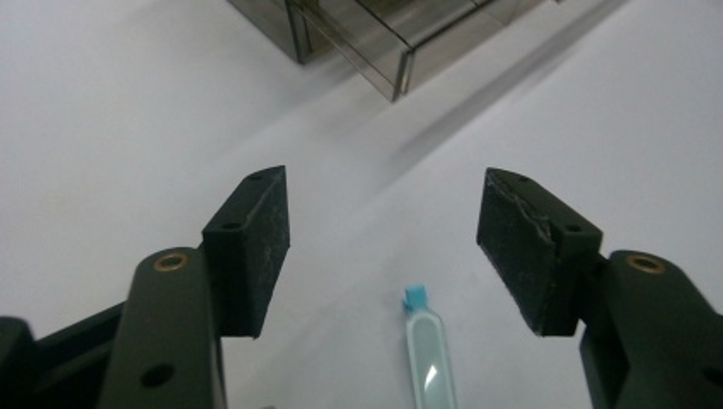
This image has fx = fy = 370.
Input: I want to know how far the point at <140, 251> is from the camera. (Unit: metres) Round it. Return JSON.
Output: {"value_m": 0.17}
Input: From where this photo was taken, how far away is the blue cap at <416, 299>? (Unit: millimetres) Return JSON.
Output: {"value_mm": 150}
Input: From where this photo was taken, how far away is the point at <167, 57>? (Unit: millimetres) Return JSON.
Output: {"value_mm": 230}
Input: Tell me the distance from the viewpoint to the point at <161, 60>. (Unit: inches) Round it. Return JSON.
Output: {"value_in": 9}
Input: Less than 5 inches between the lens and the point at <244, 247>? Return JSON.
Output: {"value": true}
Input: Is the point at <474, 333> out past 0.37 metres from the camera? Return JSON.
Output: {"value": false}
